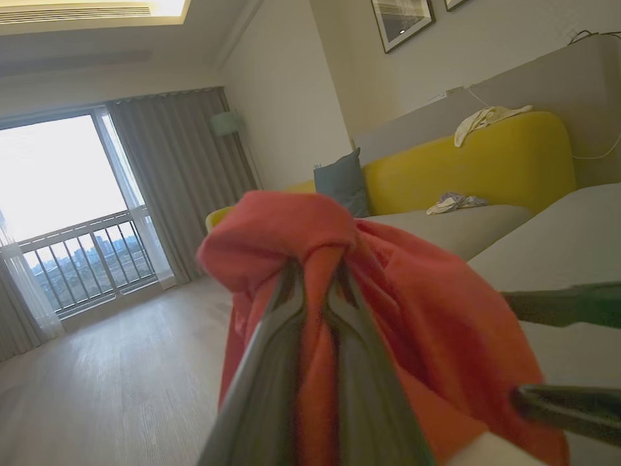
Tell me the distance from the camera to the yellow sofa located at (497, 160). Answer in m. No need to be exact.
The camera is 1.2 metres from the yellow sofa located at (497, 160).
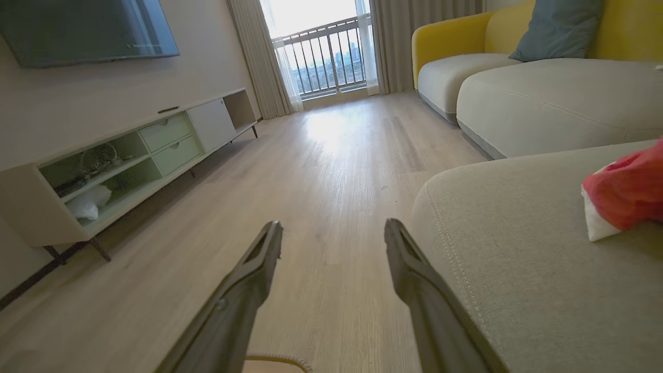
Tell me the distance from the camera to the long low cabinet located at (129, 155). Answer in m. No need to be exact.
The camera is 1.4 metres from the long low cabinet located at (129, 155).
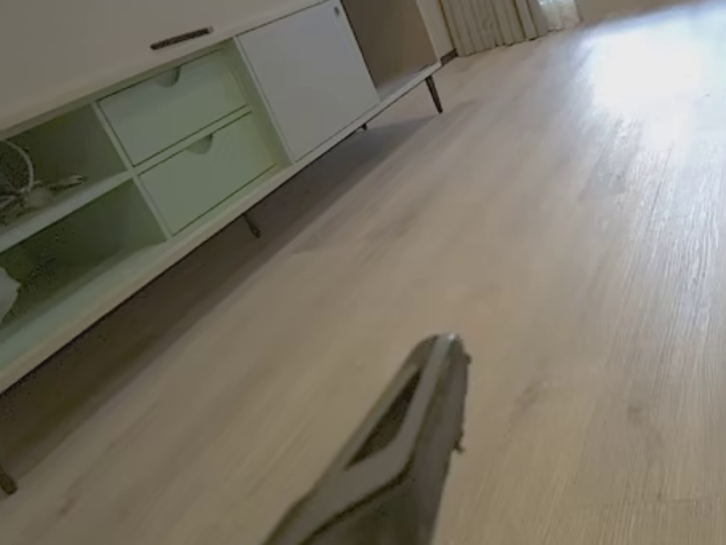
Tell me the distance from the camera to the floor located at (635, 178). Answer in m. No need to be exact.
The camera is 1.6 metres from the floor located at (635, 178).
